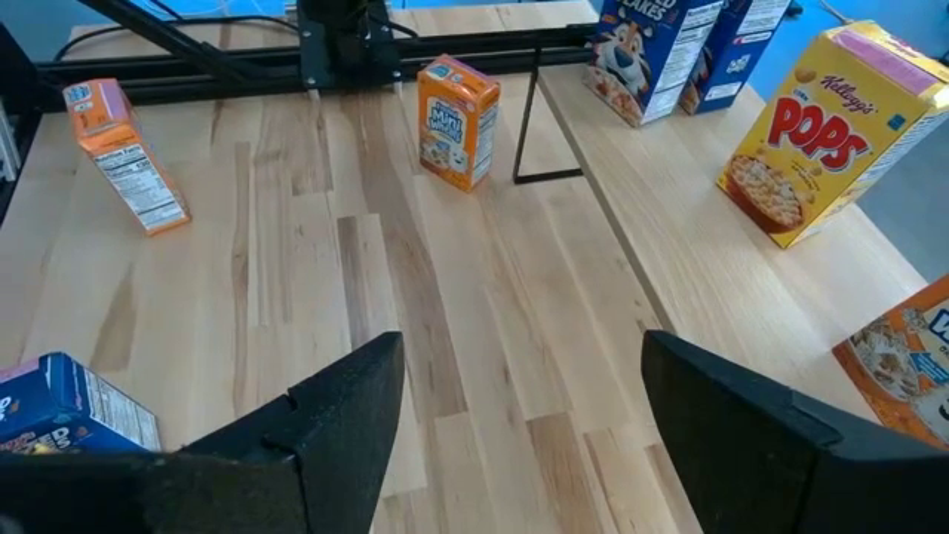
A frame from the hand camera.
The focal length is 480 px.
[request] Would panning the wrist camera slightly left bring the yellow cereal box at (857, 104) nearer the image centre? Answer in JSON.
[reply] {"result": "no"}
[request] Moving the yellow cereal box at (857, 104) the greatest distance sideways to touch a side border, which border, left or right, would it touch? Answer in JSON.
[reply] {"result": "left"}
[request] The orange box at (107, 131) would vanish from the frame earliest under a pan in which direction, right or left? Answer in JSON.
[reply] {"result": "right"}
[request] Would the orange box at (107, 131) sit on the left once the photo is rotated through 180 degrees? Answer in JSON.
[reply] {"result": "no"}
